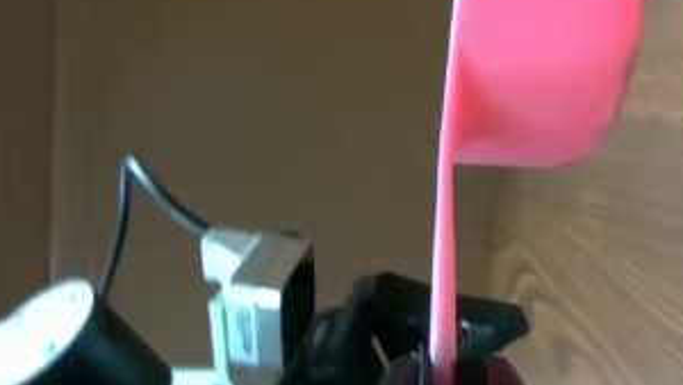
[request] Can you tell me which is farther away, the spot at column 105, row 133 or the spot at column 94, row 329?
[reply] The spot at column 105, row 133.
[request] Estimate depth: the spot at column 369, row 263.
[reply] ~103.8 cm.
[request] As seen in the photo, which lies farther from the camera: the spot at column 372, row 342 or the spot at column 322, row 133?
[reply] The spot at column 322, row 133.
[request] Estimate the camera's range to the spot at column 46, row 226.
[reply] ~105.7 cm.
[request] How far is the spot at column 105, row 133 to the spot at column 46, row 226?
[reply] ~14.8 cm.
